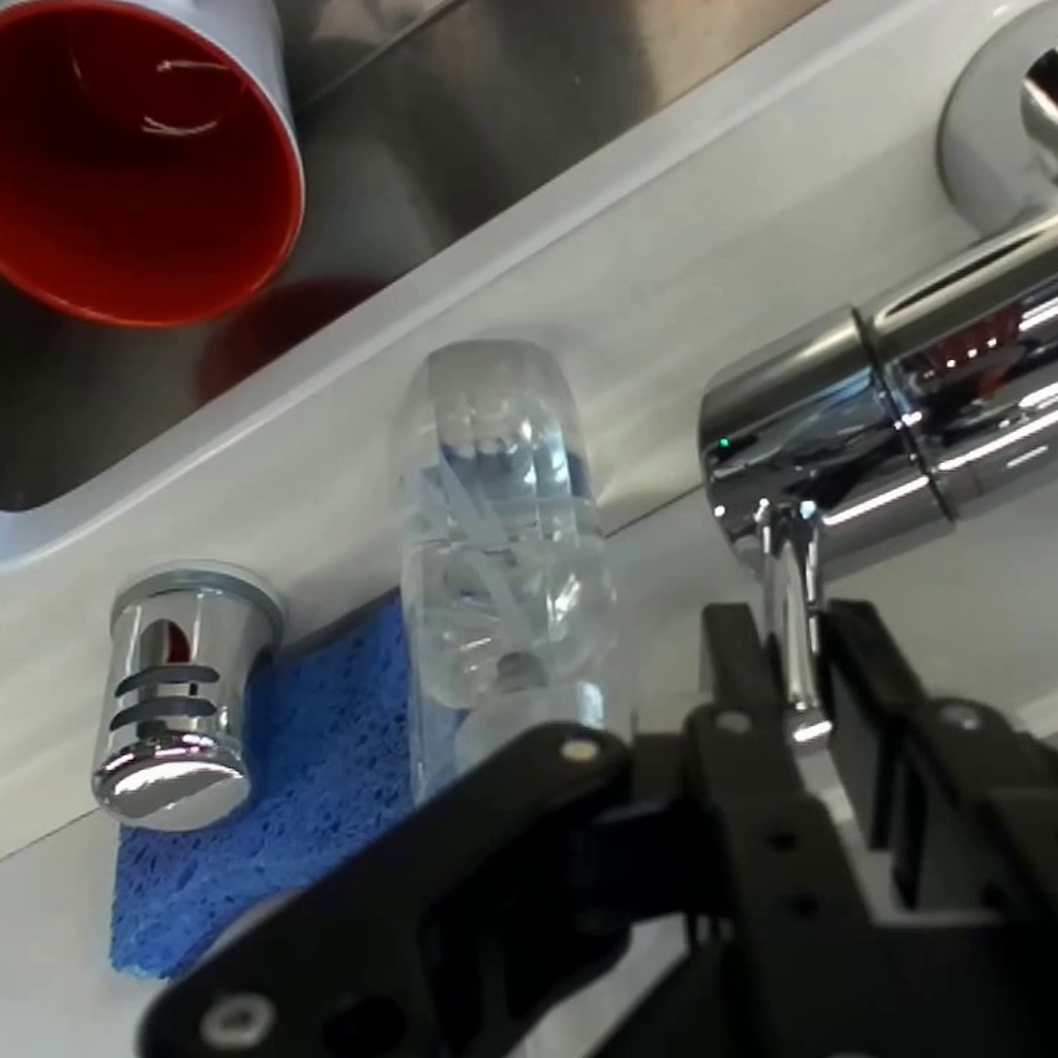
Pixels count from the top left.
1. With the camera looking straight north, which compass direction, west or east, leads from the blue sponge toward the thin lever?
East.
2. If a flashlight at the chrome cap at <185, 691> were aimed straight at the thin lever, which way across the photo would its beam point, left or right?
Right.
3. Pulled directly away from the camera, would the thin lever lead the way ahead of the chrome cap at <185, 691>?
No.
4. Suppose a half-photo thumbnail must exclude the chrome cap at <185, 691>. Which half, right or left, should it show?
Right.
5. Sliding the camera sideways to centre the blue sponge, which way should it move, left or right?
Left.
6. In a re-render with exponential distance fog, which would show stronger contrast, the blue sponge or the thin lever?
The thin lever.
